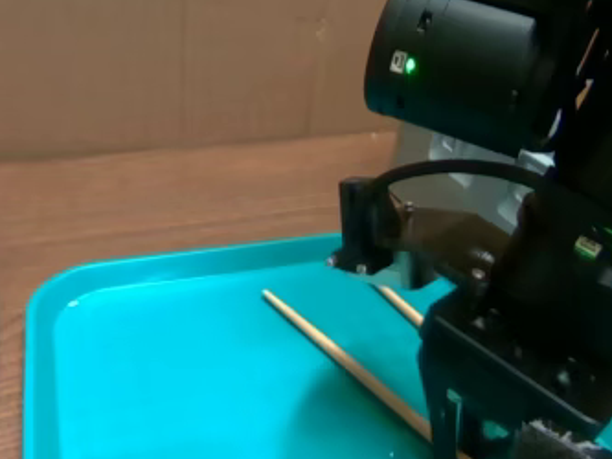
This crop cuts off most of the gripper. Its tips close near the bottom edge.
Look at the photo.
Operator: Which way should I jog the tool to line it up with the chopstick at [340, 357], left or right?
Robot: Right.
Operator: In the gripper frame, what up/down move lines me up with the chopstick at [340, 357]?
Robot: Down 0.153 m.
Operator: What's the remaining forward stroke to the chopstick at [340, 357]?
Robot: 0.217 m.
